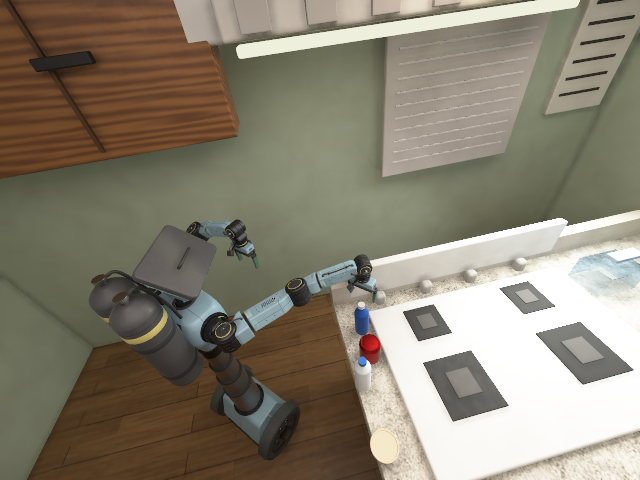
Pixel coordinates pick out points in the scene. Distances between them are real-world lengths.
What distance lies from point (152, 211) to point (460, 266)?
2.065m

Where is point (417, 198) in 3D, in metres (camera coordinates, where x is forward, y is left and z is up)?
(2.262, -0.832, 0.354)

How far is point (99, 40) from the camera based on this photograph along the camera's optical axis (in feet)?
3.244

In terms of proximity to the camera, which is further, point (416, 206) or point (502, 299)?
point (416, 206)

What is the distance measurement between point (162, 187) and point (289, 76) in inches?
43.02

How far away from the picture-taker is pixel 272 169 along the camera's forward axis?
6.090ft

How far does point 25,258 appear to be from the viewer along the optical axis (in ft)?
6.233

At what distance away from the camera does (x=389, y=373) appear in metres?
1.230

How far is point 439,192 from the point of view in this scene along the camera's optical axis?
2.269m

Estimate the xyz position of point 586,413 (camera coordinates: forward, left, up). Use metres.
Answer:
(1.015, -1.021, -0.665)

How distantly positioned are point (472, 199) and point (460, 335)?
5.019ft

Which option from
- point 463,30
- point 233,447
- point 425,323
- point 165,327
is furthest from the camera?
point 233,447

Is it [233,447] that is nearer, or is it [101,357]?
[233,447]

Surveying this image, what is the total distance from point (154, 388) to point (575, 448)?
268.0 cm

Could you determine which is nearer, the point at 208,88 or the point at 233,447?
the point at 208,88

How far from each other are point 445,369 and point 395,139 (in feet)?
4.538

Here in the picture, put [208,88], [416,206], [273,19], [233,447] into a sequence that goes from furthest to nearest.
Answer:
[416,206], [233,447], [208,88], [273,19]

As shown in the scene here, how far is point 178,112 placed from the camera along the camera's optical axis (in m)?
1.178

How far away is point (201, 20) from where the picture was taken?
1010mm

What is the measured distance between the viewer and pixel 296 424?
185.0cm

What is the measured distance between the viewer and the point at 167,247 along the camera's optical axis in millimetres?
953

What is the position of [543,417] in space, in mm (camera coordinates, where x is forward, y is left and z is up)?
(1021, -861, -684)

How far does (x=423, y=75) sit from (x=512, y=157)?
1208 millimetres
